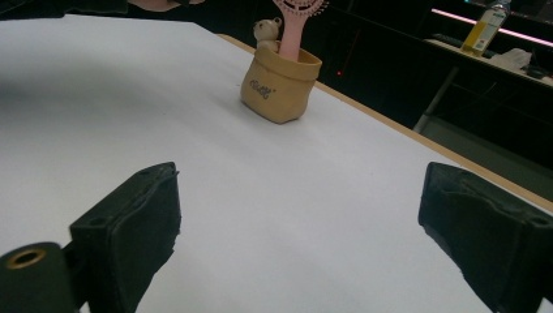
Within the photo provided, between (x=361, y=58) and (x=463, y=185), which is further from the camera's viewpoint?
(x=361, y=58)

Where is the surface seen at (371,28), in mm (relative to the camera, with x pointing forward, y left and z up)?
(1125, -379, 512)

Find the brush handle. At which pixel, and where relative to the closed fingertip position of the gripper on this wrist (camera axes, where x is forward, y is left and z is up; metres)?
(295, 35), offset (0.198, -0.013, 0.139)

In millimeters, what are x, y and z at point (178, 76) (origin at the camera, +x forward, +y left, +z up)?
(376, 130, 106)

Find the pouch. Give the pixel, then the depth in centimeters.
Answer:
(279, 84), 31.3 centimeters

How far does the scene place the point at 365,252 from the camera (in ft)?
0.680

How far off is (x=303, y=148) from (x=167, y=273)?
193 millimetres

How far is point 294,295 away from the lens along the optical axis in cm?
16.5

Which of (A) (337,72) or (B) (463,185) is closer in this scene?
(B) (463,185)

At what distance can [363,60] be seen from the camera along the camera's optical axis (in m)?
1.765

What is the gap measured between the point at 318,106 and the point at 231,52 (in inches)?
8.54

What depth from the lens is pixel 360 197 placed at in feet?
0.862

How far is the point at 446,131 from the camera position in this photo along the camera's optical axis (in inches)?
62.03

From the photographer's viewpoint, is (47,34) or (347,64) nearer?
(47,34)

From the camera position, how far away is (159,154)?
9.30 inches

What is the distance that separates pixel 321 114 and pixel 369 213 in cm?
19.1

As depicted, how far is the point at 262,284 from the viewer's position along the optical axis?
0.165m

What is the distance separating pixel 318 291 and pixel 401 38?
3.663ft

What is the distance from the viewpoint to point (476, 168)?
1.462 feet
